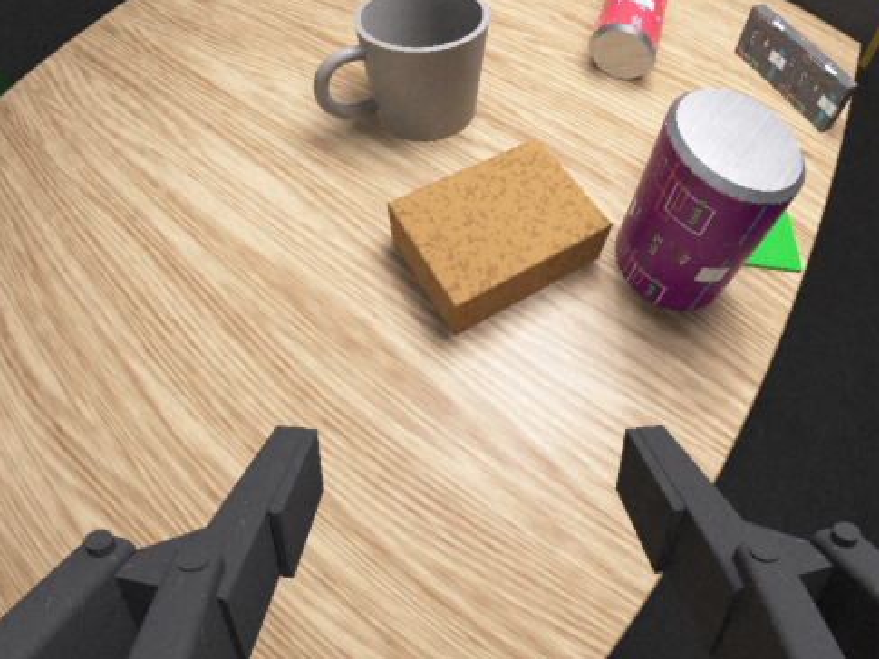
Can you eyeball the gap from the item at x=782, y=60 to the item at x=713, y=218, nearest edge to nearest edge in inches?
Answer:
7 inches
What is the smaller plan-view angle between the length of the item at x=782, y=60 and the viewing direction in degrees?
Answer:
25 deg
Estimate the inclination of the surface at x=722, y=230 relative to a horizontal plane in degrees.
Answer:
90 deg
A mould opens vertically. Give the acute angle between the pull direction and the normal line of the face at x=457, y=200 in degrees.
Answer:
0 deg
